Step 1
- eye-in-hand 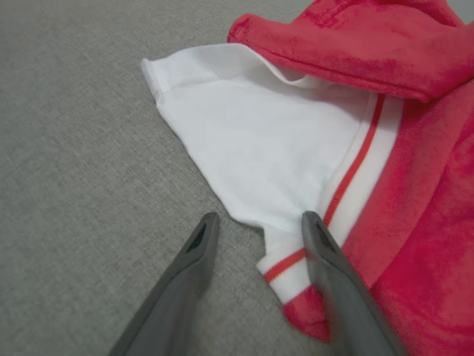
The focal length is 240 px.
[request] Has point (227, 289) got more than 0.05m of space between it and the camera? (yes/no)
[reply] yes
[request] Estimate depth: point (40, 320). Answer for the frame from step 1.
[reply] 0.076m
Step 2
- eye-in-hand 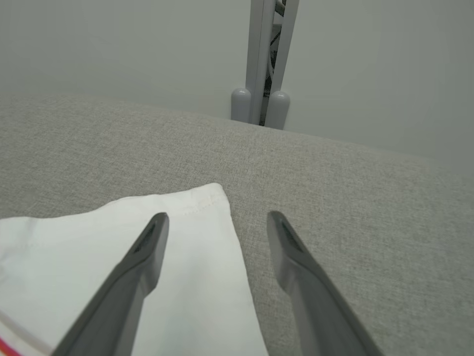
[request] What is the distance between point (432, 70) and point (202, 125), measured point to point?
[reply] 0.363m
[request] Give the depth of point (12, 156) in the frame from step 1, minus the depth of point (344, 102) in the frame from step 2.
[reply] -0.342m
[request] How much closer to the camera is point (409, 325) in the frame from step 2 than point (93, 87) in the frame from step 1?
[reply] 0.021m
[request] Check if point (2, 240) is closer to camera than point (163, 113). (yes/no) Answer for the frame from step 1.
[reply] yes
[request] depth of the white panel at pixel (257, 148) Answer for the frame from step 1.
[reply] 0.114m
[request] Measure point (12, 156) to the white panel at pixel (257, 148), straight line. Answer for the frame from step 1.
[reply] 0.108m
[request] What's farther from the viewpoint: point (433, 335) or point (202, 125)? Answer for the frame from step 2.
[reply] point (202, 125)
